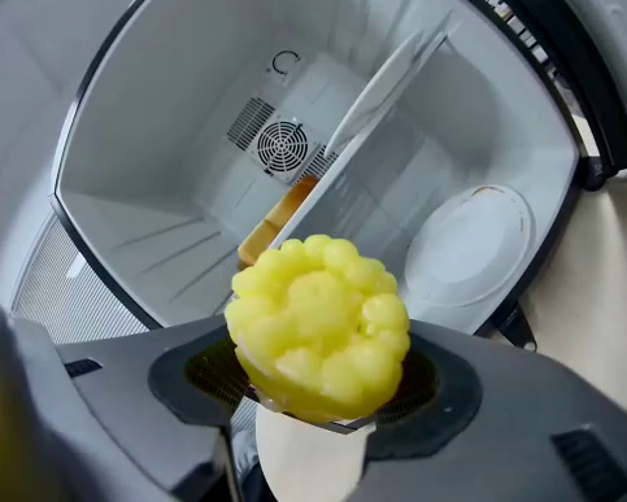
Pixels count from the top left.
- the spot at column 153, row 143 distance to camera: 19.0 centimeters
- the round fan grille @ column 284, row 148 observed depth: 26.5 centimeters
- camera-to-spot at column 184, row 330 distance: 6.6 centimeters
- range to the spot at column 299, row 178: 28.5 centimeters
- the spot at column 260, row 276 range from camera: 6.9 centimeters
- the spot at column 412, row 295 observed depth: 20.8 centimeters
